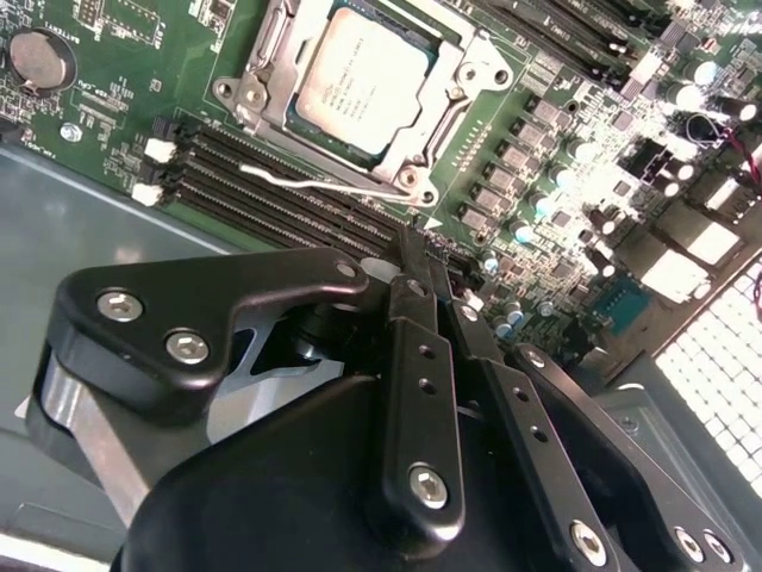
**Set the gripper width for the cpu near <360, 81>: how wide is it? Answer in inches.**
approximately 1.7 inches

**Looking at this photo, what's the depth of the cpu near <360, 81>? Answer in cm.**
approximately 17.8 centimetres

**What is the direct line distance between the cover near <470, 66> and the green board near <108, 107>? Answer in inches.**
approximately 5.8 inches

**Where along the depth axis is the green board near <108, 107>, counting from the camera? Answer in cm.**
approximately 19.1 centimetres

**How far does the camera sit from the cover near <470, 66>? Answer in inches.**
approximately 6.9 inches

